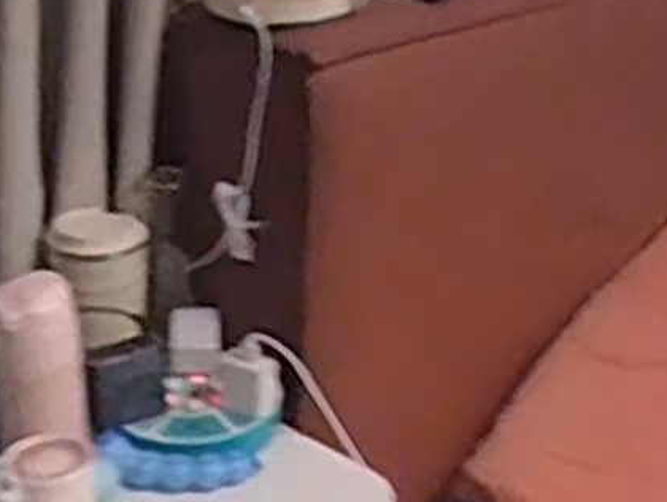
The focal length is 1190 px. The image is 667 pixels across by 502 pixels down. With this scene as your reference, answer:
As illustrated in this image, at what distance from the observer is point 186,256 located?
1.194 metres

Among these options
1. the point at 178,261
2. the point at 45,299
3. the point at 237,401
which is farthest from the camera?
the point at 178,261

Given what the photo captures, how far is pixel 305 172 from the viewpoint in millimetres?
1072

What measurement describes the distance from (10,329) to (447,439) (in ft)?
2.739

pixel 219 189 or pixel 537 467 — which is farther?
pixel 537 467

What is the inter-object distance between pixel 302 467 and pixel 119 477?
179mm

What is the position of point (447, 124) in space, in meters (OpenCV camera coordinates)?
(0.163, -0.181, 1.699)

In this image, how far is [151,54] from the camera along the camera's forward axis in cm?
112.3

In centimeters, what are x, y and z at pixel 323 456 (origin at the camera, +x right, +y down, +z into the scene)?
(-0.9, 18.9, 110.6)

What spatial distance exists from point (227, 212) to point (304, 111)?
133 mm

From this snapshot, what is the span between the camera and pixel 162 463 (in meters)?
1.047

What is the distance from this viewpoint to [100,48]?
1.099 m

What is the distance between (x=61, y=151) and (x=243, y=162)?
18.2 centimetres

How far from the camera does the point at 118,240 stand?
1.171 meters

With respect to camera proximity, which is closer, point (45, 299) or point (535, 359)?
point (45, 299)

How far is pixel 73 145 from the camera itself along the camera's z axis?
1.144m

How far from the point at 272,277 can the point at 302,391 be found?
112 millimetres

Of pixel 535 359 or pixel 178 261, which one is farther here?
pixel 535 359

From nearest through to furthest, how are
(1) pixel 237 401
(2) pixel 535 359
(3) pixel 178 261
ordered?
(1) pixel 237 401
(3) pixel 178 261
(2) pixel 535 359

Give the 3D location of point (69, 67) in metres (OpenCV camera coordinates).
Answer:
(-0.232, -0.163, 1.095)

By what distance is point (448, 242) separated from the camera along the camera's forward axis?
167.3 centimetres

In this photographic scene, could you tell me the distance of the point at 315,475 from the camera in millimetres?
1115

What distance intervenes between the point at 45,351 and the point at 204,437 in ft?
0.527
